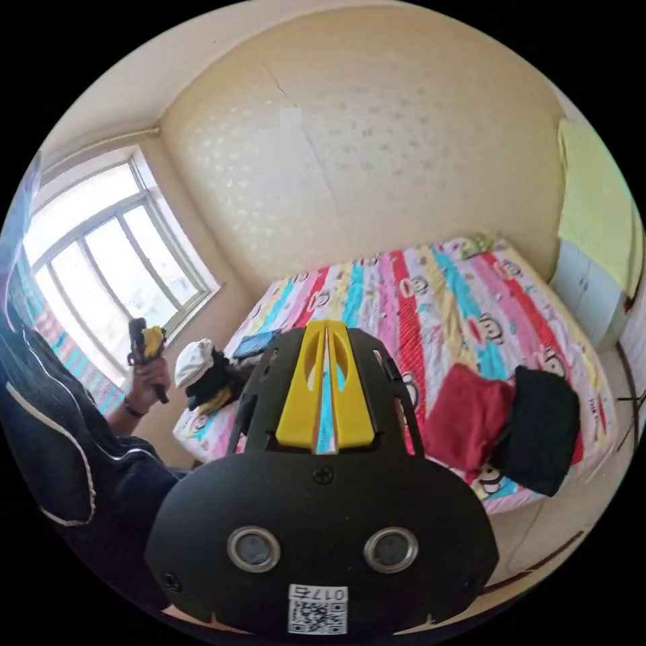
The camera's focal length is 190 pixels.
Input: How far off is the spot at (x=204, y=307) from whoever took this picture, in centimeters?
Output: Roughly 172.5 centimeters.
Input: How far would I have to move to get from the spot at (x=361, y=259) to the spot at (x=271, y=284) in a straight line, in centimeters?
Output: Roughly 104.9 centimeters.
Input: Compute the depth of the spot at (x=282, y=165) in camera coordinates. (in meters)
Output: Roughly 1.212 meters.
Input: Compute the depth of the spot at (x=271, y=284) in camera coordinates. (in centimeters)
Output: Roughly 209.0 centimeters.
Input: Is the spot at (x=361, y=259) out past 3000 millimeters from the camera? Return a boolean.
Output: False
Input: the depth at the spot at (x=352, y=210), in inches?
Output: Roughly 53.8 inches.
